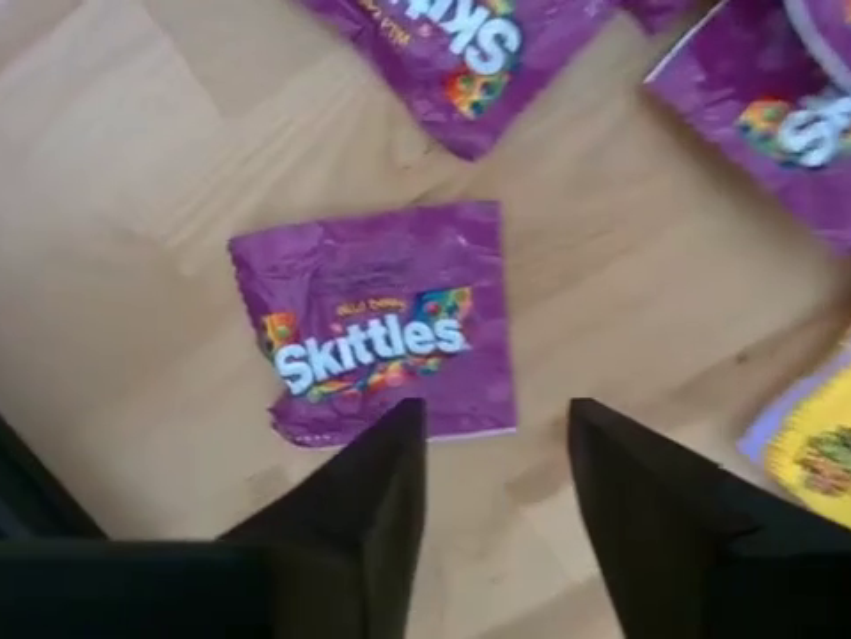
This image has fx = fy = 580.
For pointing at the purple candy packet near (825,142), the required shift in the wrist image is up.
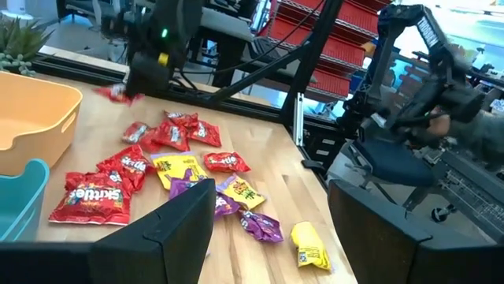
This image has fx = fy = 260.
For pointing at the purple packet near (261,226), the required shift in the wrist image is down.
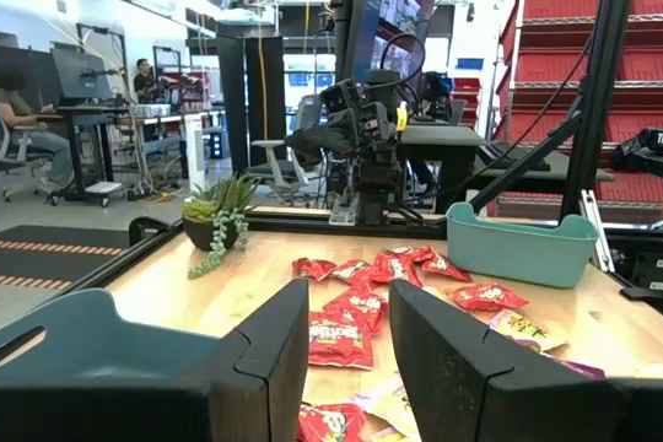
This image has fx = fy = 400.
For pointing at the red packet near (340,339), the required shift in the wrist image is down.
